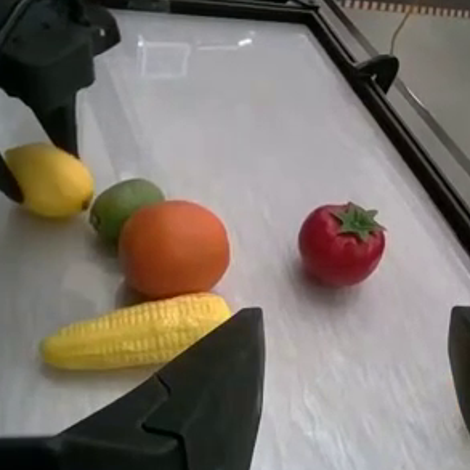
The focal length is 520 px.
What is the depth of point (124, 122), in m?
0.515
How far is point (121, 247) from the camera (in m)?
0.369
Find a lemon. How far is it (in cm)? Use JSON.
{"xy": [50, 180], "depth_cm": 36.5}
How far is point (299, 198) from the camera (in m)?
0.523
